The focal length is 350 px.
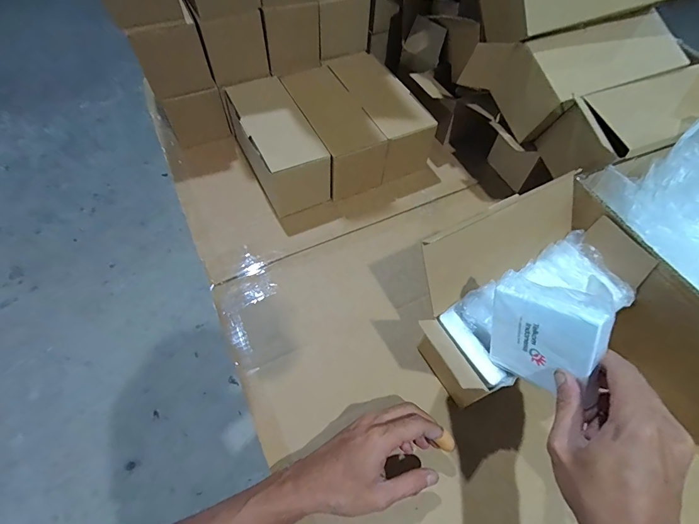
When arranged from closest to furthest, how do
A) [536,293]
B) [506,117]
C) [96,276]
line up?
[536,293] → [506,117] → [96,276]

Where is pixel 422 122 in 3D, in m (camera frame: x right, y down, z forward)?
(0.118, -0.224, 0.568)

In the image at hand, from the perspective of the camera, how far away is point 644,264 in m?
0.376

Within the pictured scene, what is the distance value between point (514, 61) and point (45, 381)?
151.8cm

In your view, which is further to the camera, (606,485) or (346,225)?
(346,225)

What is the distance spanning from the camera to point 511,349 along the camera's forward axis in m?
0.333

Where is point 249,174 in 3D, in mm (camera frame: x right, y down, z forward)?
(-177, -155, 623)

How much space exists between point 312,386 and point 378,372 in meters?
0.083

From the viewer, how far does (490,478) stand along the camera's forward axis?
15.05 inches

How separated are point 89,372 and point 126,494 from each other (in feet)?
1.351

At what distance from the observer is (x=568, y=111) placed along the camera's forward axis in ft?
1.529

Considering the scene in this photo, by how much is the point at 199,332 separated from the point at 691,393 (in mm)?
1252

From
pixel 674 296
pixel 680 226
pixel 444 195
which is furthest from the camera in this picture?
pixel 444 195

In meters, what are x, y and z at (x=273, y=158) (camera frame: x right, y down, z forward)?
(-0.113, -0.154, 0.526)

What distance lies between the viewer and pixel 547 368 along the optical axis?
0.308 m

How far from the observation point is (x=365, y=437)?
340 millimetres

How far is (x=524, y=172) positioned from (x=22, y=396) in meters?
1.520

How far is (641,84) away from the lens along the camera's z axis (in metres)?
0.477

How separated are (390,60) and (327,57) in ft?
0.529

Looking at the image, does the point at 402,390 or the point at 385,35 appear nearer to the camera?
the point at 402,390

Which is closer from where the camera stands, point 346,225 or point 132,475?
point 346,225

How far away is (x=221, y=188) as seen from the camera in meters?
0.602

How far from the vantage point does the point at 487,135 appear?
2.066 feet
